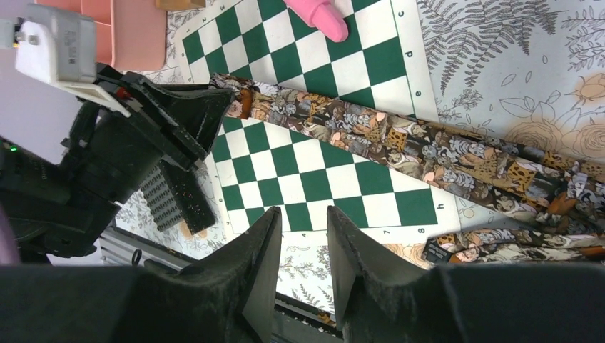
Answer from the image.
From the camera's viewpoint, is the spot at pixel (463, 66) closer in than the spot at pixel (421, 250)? yes
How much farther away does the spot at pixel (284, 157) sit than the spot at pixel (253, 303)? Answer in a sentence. The distance from the camera to the spot at pixel (284, 157) exceeds that to the spot at pixel (253, 303) by 31.6 centimeters.
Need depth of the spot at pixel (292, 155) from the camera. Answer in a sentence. The depth of the spot at pixel (292, 155) is 38.4 centimeters.
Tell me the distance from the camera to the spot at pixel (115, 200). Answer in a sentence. The depth of the spot at pixel (115, 200) is 25.0 centimeters.
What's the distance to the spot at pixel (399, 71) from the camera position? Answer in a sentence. Seen from the camera, the spot at pixel (399, 71) lies at a depth of 29.5 centimeters.
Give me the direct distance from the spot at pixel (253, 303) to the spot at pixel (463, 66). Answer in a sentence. The straight-line distance between the spot at pixel (253, 303) and the spot at pixel (463, 66) is 27.3 centimeters.
